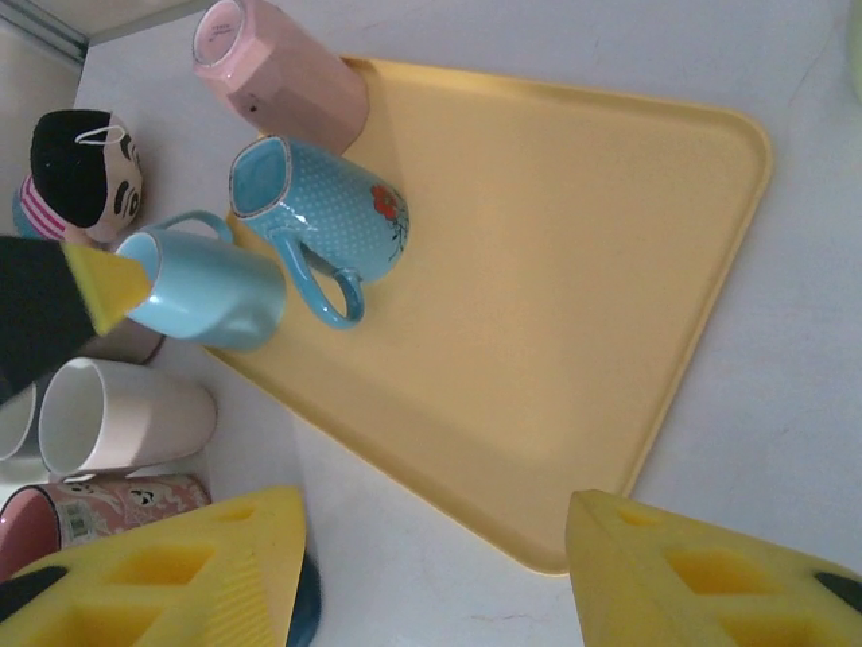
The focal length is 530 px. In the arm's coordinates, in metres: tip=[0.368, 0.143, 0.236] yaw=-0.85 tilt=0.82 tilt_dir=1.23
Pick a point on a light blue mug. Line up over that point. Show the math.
Light blue mug: at (217, 295)
Where the gripper would land: (622, 468)
Offset right in the picture ~ -0.252 m
Offset up in the picture ~ 0.111 m
Picture right, in the arm's axes = (cos(yaw), sin(yaw)) = (cos(-0.85), sin(-0.85)) = (0.660, -0.751)
Picture up, in the arm's axes = (-sin(yaw), cos(yaw)) = (0.751, 0.660)
Move = offset right * picture right + offset up * picture up = -0.252 * (0.660, -0.751) + 0.111 * (0.751, 0.660) = (-0.083, 0.263) m
Target = tip + move = (0.368, 0.143) + (-0.083, 0.263) = (0.285, 0.406) m
Length of the move = sqrt((-0.083)**2 + 0.263**2) = 0.276 m
Lined up already (within 0.02 m)? 0.276 >= 0.02, so no
